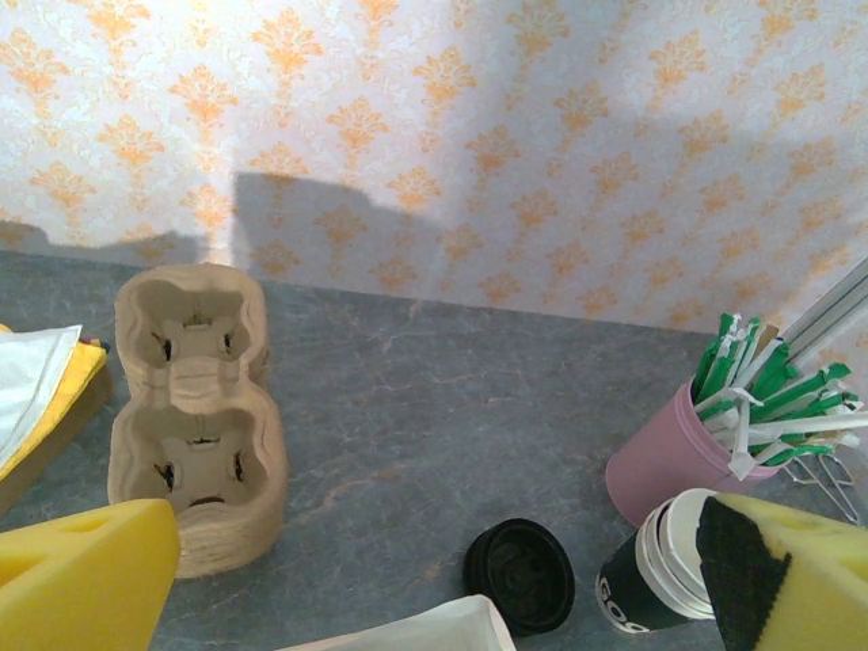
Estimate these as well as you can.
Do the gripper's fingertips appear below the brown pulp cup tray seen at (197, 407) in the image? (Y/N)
Y
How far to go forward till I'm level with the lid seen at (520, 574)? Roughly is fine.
25 cm
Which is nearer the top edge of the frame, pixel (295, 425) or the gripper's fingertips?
Pixel (295, 425)
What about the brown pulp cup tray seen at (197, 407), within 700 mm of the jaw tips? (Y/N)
Y
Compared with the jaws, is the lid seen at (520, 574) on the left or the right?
Right
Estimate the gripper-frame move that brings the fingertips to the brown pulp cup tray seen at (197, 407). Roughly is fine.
17 cm left, 14 cm down, 24 cm forward
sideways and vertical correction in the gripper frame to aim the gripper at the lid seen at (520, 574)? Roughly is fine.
8 cm right, 32 cm down
